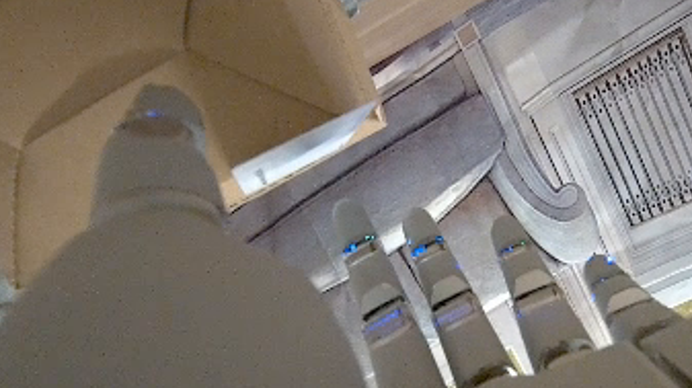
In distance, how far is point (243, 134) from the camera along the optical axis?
6.86 inches

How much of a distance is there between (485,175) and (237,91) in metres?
0.495

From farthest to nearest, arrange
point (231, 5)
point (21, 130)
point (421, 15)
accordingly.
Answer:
point (421, 15), point (21, 130), point (231, 5)

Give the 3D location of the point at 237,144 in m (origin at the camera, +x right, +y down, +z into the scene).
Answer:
(-0.036, -0.015, 0.175)

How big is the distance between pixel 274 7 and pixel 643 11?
0.538 meters

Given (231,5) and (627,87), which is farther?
(627,87)

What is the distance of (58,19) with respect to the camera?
0.602 feet

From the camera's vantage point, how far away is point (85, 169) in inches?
7.50

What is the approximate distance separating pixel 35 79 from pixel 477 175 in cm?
51.4

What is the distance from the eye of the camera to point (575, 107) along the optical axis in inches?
22.06

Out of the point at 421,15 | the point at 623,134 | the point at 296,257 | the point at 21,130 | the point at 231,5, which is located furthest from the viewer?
the point at 296,257

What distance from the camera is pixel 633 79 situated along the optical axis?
0.533 meters

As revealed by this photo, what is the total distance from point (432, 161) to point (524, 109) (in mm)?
137

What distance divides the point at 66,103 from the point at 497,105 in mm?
509

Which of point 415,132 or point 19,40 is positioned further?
point 415,132

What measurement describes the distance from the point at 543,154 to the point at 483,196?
9.4cm

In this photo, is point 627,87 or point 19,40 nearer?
point 19,40

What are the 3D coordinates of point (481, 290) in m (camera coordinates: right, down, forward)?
(0.201, 0.131, 0.638)

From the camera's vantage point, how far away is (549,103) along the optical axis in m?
0.571

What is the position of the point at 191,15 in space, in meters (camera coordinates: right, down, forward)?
(-0.049, -0.053, 0.174)

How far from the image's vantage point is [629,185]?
1.799 feet

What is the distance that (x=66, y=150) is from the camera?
19.1cm

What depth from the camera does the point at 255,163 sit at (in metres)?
0.168
